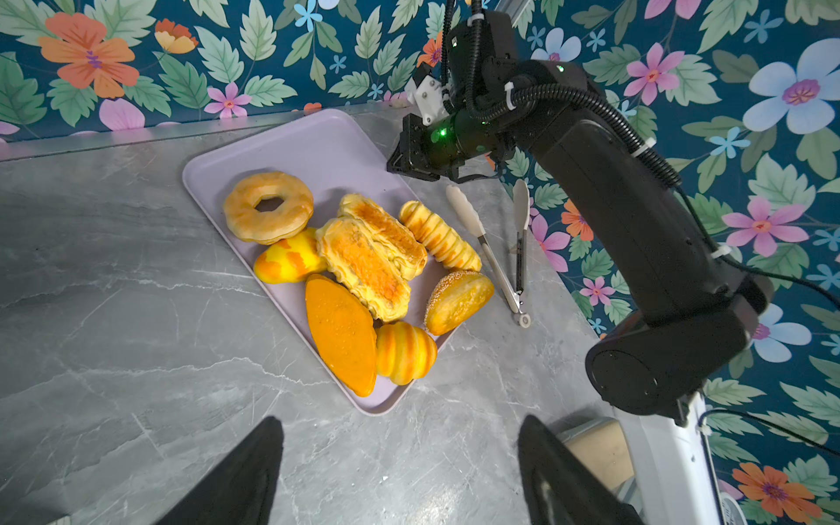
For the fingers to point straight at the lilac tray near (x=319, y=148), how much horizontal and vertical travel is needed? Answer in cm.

Left: 12.6cm, then up: 3.4cm.

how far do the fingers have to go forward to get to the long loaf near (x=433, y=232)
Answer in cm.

32.3cm.

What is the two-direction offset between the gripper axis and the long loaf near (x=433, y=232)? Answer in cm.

Right: 4.6cm, then down: 5.8cm.

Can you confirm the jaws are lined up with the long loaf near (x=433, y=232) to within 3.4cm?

No.

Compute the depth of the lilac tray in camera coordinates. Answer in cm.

46.1cm.

